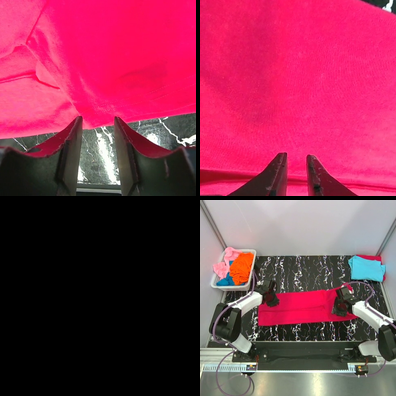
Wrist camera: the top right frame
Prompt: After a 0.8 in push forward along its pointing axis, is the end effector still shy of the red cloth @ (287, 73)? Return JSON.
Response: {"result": true}

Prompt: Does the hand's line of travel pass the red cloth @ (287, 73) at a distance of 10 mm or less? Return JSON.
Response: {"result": false}

